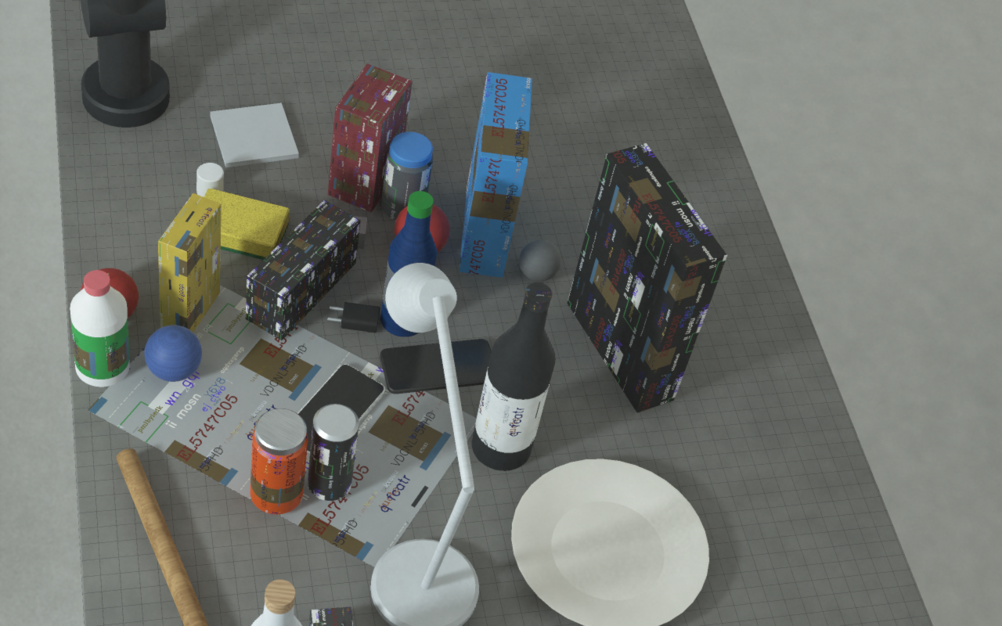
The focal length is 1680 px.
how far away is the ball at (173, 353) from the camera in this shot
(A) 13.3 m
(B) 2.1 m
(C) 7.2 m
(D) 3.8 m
B
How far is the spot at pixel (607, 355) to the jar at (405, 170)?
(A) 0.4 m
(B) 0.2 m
A
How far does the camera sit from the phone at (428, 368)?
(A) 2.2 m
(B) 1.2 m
A
